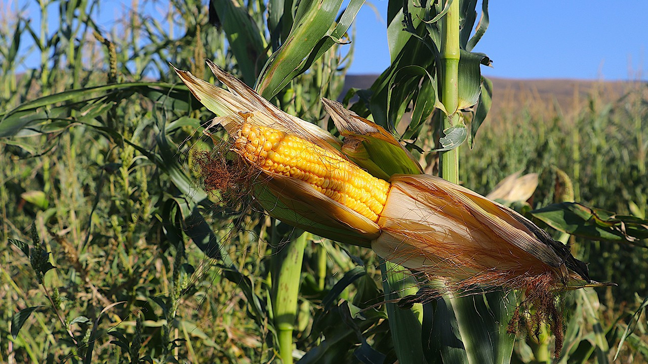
In camera coordinates, the corn leaf at x=371, y=144 has a depth of 42.9 cm.
In this image, the depth of the corn husk at x=409, y=211 is roughly 41.3 cm.
The range from the camera to point x=423, y=204 is 41.4 cm.
Looking at the corn cob and point x=451, y=114, the one further back is point x=451, y=114.
The distance between the lens and point x=406, y=236 is 40.8 cm.
